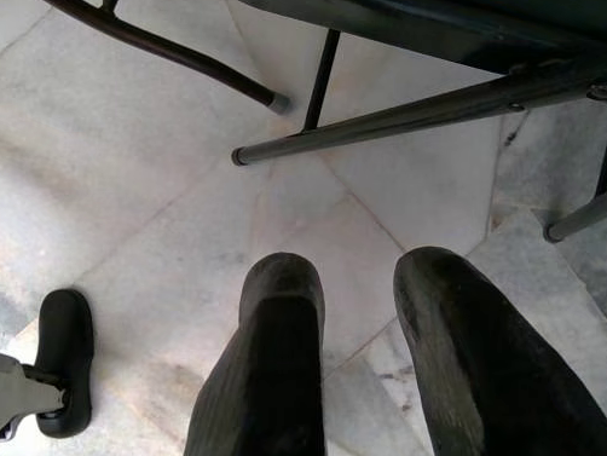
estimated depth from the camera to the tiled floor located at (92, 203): 26.4 inches
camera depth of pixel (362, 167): 26.2 inches
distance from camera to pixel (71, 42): 27.1 inches
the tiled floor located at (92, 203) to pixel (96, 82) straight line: 6.7 inches
